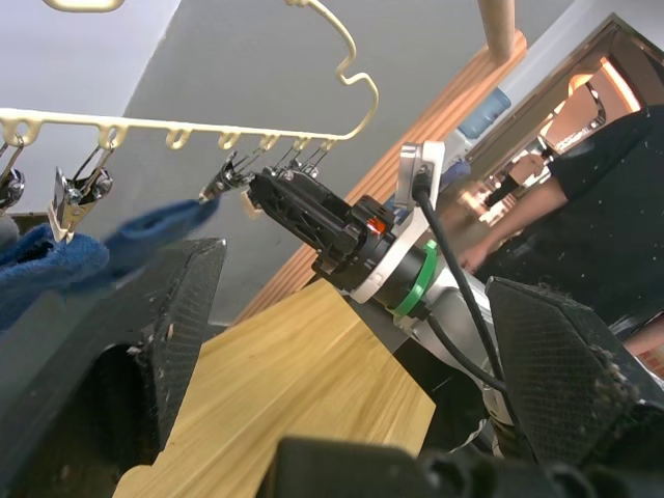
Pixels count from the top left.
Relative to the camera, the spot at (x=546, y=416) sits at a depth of 8.1 cm.
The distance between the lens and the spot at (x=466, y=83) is 56.7 cm.
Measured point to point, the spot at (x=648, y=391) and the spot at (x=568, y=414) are 1.5 cm apart.
